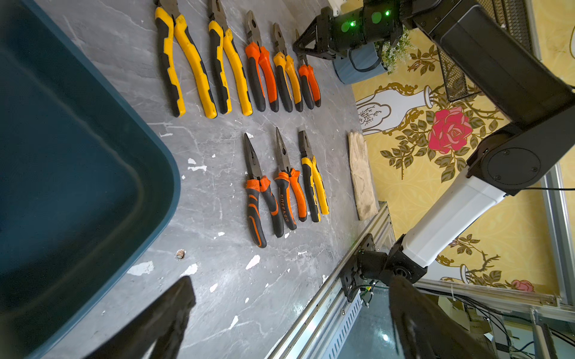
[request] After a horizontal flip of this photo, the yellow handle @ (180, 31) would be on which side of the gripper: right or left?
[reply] right
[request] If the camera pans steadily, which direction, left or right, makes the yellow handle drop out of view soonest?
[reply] right
